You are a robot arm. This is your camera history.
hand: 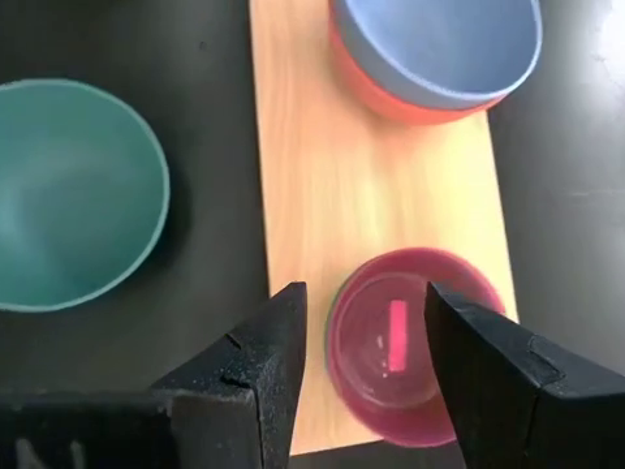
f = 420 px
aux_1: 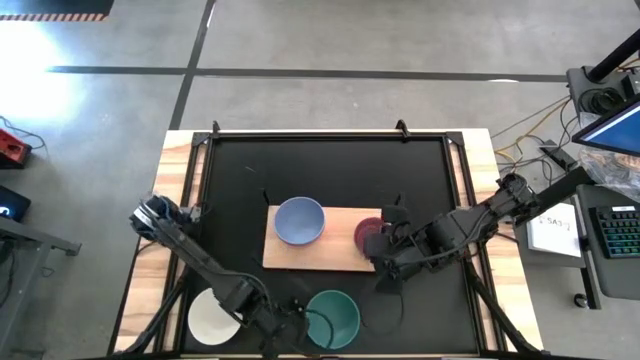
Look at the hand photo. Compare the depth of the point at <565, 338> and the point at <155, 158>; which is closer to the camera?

point at <155, 158>

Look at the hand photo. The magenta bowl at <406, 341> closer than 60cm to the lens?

yes

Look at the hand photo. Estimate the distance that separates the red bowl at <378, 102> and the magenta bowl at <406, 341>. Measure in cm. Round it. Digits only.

17

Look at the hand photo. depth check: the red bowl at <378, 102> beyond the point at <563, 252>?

no

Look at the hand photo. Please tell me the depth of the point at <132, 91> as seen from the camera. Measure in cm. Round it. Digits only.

37

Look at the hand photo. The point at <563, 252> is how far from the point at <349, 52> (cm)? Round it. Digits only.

28

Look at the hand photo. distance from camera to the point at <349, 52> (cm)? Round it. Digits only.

27

